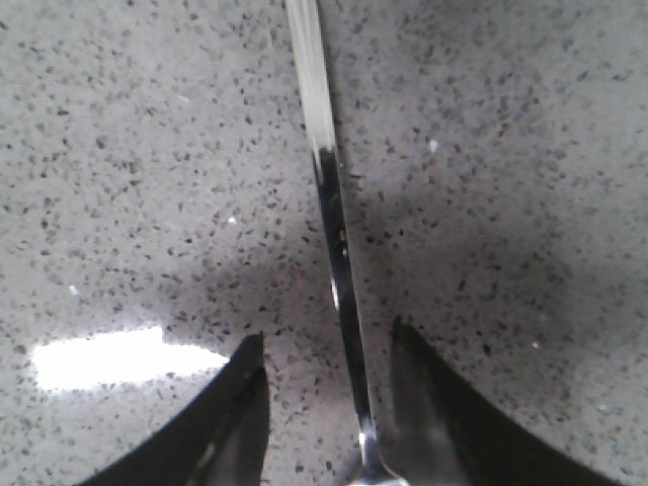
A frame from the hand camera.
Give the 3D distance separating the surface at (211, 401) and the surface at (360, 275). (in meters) Straight line: 0.074 meters.
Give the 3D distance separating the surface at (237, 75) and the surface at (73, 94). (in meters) Straight line: 0.048 meters.
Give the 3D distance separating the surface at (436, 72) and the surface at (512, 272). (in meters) Straight line: 0.063 meters.
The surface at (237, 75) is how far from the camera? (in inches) Somewhere near 5.7 inches.
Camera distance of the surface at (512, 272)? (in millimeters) It's about 150 millimeters away.
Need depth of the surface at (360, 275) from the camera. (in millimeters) About 149 millimeters.
